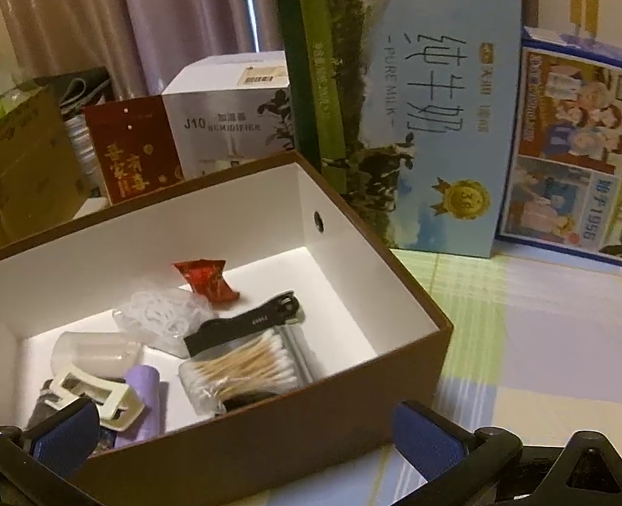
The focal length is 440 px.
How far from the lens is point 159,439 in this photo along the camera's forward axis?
0.652ft

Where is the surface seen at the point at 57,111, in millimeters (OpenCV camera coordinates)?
(-729, -440, 1137)

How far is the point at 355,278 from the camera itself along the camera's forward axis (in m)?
0.37

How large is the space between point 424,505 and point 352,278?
319 millimetres

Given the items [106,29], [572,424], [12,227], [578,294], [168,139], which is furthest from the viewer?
[106,29]

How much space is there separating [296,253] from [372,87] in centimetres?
19.6

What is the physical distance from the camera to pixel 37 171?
1.06 m

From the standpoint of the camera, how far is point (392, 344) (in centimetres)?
33.8

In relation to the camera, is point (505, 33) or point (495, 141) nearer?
point (505, 33)

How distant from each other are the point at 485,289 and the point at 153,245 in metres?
0.33

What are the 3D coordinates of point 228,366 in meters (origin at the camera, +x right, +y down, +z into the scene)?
(-0.055, 0.077, 0.295)

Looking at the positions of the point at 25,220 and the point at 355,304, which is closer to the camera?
the point at 355,304

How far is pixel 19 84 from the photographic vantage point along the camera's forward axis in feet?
3.54

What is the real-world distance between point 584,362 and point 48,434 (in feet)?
1.36

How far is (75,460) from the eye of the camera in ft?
0.32

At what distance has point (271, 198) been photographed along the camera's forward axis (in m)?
0.44

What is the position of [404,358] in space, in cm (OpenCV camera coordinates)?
(5.3, 5.7, 24.2)

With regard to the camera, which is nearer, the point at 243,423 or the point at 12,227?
the point at 243,423

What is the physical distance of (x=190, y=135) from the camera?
44.7 centimetres

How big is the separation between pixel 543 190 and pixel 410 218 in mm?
152

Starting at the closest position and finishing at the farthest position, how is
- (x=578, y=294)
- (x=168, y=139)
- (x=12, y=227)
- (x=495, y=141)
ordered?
1. (x=495, y=141)
2. (x=578, y=294)
3. (x=168, y=139)
4. (x=12, y=227)

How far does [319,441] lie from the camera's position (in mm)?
262

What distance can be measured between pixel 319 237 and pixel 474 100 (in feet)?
0.64
